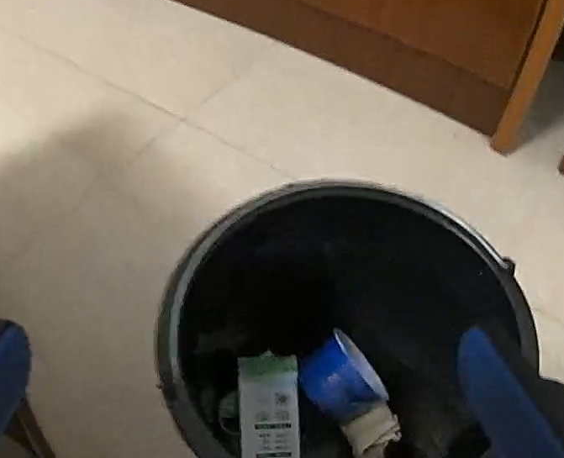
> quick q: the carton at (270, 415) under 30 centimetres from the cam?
No.
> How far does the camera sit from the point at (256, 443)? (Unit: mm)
441 millimetres.
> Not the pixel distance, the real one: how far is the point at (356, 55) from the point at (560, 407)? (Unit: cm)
83.2 centimetres.
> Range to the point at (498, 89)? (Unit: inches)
28.5 inches.
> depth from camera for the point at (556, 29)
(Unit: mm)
594 millimetres.
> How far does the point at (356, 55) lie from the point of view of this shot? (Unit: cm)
83.7 centimetres.
